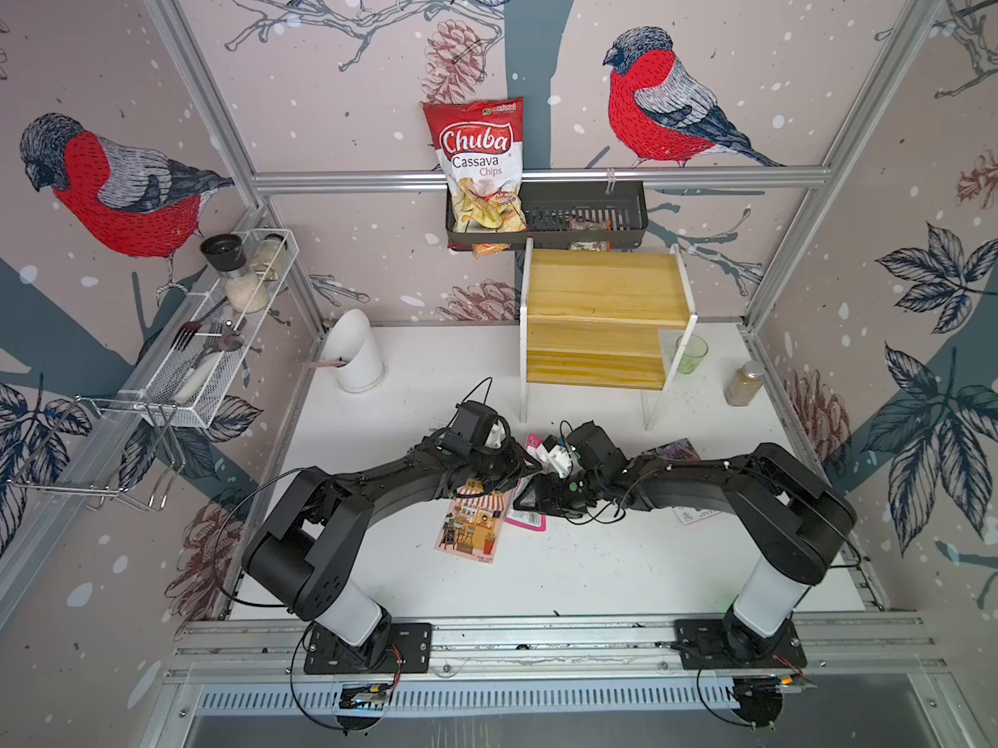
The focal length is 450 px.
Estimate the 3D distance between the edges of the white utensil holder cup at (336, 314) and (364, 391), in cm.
19.1
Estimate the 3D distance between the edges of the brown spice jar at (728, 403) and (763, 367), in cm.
11.8
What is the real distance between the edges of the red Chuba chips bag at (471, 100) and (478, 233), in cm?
23.6
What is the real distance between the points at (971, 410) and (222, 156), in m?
1.358
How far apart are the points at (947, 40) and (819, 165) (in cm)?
26.2
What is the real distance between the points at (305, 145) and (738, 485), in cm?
97.1
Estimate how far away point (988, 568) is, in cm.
66.0
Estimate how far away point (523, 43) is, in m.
0.802
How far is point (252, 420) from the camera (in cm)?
98.1
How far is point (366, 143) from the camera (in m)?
0.917
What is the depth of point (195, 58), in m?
0.767
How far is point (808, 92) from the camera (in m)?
0.854
